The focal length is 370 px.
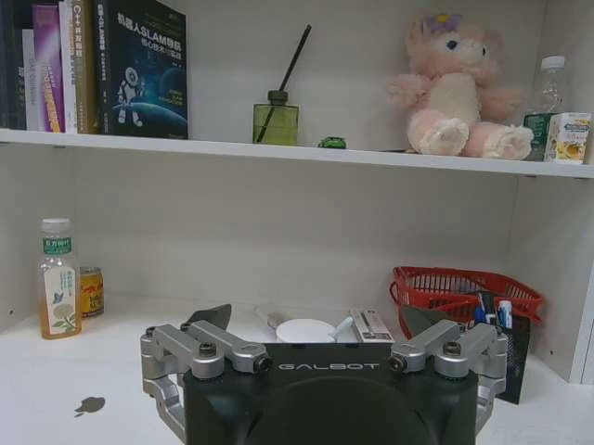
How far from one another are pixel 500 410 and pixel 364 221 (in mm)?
400

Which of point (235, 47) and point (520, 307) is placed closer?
point (520, 307)

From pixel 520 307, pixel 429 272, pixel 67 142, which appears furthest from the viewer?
pixel 429 272

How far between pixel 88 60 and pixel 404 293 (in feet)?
2.088

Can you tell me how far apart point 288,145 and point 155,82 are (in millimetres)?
261

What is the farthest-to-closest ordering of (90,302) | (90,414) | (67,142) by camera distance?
(90,302), (67,142), (90,414)

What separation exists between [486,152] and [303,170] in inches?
13.29

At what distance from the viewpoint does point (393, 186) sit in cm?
74.7

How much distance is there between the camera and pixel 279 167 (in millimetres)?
746

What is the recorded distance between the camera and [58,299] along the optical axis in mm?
587

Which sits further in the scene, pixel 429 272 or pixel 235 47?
pixel 429 272

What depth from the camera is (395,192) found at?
749mm

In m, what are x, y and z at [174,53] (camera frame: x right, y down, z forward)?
(-0.232, -0.330, 0.684)

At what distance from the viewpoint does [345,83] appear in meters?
0.720

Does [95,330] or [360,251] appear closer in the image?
[95,330]

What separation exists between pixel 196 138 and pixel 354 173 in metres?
0.313

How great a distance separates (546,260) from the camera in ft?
2.092

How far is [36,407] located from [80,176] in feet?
1.638

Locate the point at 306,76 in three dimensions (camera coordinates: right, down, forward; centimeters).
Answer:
(1.6, -30.0, 72.1)

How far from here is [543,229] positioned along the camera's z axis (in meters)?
0.649

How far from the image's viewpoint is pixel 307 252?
0.776 metres

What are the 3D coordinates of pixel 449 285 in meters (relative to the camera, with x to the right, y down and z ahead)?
(0.317, 0.119, 0.768)

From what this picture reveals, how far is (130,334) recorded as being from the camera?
63.5 centimetres
